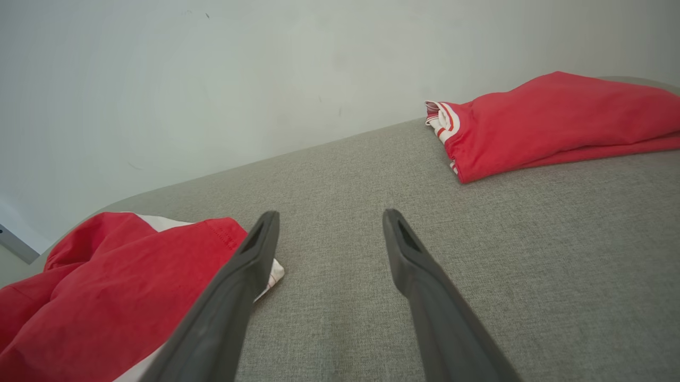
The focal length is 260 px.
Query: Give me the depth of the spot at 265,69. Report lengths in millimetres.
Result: 503
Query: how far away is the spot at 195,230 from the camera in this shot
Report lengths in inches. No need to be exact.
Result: 8
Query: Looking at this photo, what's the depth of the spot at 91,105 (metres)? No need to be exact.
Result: 0.57
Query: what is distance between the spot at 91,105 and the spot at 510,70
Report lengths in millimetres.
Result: 895
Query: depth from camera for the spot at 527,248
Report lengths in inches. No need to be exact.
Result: 6
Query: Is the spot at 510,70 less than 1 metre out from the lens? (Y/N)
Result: Y
